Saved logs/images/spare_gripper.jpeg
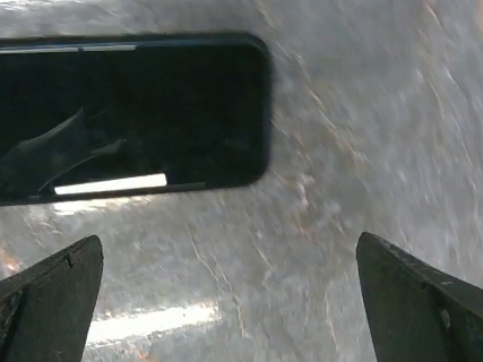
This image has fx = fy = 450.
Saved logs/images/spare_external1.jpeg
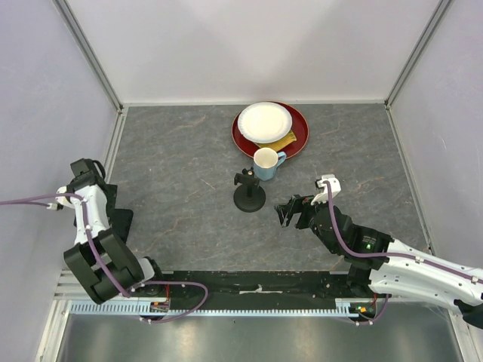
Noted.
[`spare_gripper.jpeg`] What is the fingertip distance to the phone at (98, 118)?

About 0.098 m.

